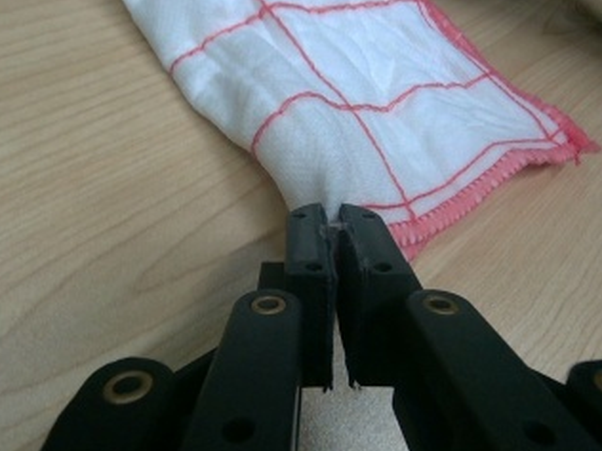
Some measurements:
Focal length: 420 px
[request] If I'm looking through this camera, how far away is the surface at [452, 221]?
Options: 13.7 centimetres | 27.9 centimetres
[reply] 13.7 centimetres
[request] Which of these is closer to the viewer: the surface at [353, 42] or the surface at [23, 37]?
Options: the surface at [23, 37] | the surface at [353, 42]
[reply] the surface at [23, 37]
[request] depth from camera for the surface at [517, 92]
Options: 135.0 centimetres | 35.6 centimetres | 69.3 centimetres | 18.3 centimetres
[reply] 18.3 centimetres
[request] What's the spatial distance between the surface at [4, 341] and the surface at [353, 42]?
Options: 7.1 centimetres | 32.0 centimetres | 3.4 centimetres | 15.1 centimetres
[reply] 15.1 centimetres
